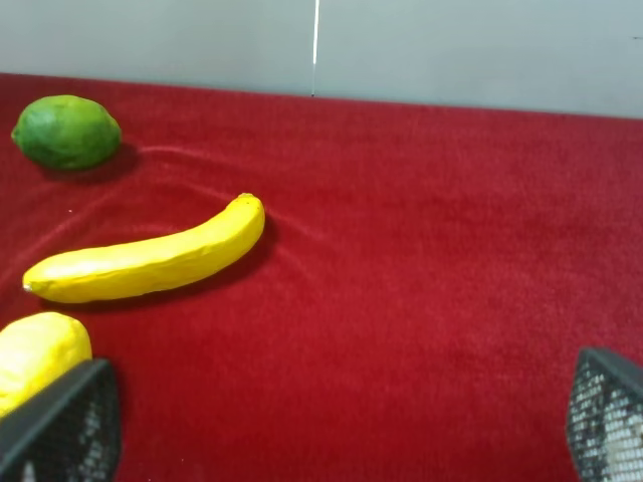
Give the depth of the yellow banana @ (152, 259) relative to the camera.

44.2 cm

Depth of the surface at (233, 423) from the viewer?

39.5 cm

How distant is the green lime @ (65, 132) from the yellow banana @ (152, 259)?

16.1 cm

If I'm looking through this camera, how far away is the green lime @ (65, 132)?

51.8 cm

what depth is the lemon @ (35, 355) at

35.6 cm

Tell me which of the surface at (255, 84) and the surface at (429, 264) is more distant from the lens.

the surface at (255, 84)

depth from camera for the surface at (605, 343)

45.3 cm

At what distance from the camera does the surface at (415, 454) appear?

38.7 cm

